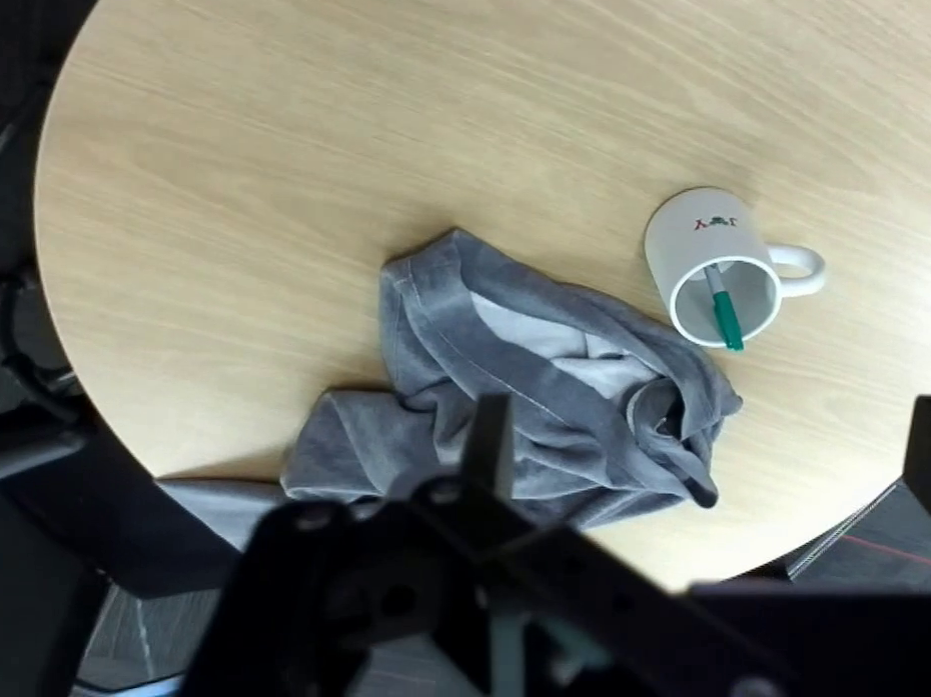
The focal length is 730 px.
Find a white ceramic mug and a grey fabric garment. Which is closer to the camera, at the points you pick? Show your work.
White ceramic mug: pixel (704, 233), depth ≈ 56.5 cm
Grey fabric garment: pixel (624, 398), depth ≈ 73.4 cm
Depths: 56.5 < 73.4
Answer: white ceramic mug
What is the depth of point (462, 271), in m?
0.634
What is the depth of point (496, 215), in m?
0.624
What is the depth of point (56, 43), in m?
1.175
